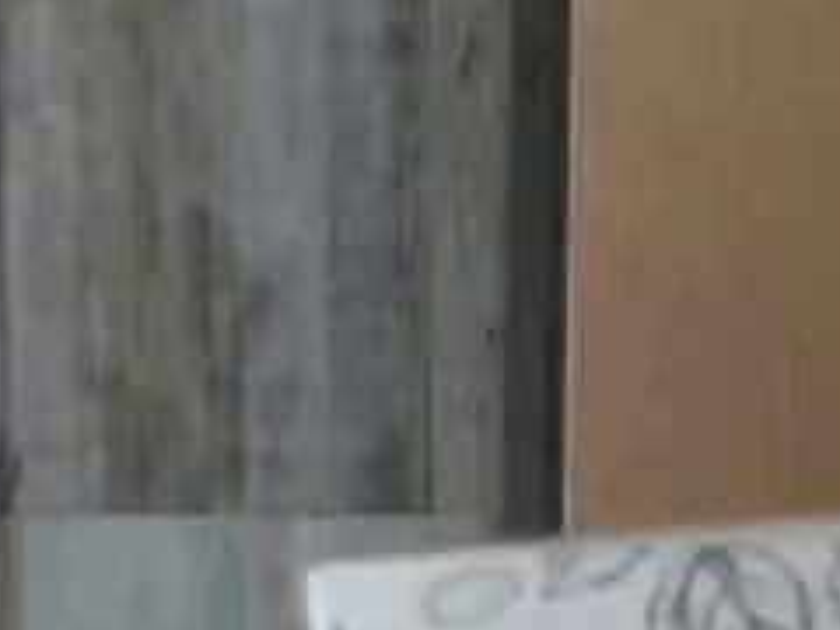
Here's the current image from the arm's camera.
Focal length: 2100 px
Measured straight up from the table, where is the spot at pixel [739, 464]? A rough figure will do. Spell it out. zero centimetres
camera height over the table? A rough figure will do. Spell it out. thirty-five centimetres
